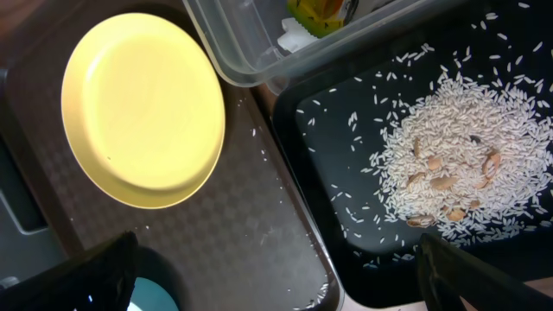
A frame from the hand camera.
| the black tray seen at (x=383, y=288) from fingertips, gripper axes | Right: 96 millimetres, then down: 139 millimetres, then forward: 104 millimetres. |
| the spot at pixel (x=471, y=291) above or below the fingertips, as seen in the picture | Below. |
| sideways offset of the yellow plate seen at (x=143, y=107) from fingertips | Left: 135 millimetres. |
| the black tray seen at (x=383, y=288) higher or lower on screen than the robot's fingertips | Lower. |
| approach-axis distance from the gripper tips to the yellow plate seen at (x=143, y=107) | 206 millimetres. |
